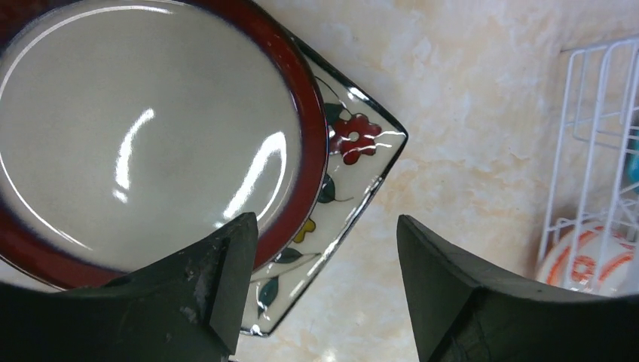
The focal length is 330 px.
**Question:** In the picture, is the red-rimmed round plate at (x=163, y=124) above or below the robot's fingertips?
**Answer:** Above.

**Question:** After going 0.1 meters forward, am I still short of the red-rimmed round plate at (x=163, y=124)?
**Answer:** No.

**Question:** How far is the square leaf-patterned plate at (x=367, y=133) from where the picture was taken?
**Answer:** 0.248 meters.

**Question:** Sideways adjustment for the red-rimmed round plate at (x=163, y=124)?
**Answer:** Left: 0.098 meters.

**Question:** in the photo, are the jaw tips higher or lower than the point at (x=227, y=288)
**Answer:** Higher.

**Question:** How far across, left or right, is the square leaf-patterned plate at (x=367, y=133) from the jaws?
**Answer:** Right: 0.032 meters.

